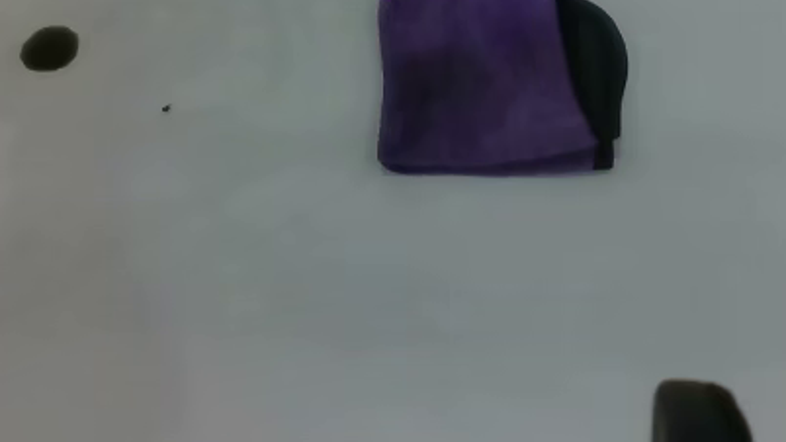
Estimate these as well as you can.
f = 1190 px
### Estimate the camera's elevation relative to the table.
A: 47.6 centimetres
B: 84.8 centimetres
A: 47.6 centimetres

